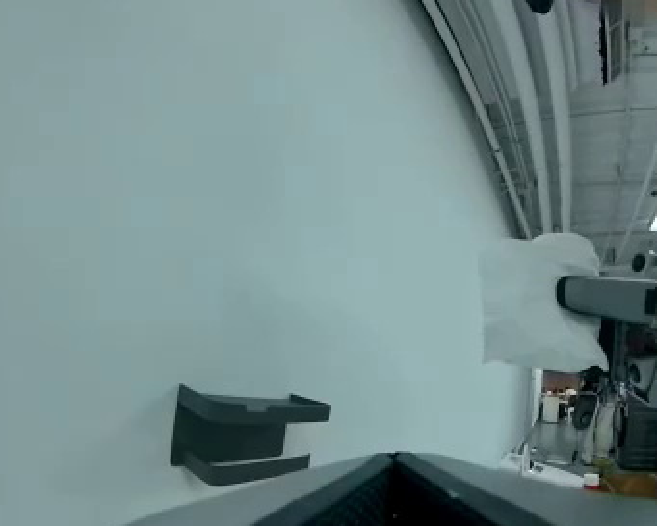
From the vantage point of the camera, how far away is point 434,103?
1.063 meters

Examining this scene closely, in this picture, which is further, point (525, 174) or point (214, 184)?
point (525, 174)

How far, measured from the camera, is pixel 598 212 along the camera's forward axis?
2.097 metres

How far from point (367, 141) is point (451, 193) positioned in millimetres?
585

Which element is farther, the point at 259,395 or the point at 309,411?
the point at 259,395

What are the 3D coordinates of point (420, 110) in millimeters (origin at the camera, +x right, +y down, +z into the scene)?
(300, -538, 945)

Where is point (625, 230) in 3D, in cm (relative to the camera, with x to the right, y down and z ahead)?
(297.4, -49.3, 209.2)

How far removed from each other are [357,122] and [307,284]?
0.397m

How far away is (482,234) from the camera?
142.3 centimetres

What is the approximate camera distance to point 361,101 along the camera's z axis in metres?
0.661

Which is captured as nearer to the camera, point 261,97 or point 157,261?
point 157,261

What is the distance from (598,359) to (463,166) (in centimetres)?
128.0

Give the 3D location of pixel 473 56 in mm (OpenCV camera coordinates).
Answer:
(654, -1052, 1215)

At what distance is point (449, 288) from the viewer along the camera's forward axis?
0.989 metres

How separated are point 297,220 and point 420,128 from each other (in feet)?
2.241

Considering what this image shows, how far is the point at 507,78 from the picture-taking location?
4.108 feet

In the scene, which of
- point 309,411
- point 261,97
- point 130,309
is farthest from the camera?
point 261,97

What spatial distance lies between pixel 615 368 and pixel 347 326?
43.2 centimetres

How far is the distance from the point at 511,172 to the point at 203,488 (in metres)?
2.349

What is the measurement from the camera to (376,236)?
2.133 ft

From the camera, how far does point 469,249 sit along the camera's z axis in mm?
1215

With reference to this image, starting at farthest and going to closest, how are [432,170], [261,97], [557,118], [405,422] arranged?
[557,118], [432,170], [405,422], [261,97]

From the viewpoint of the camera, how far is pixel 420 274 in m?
0.810
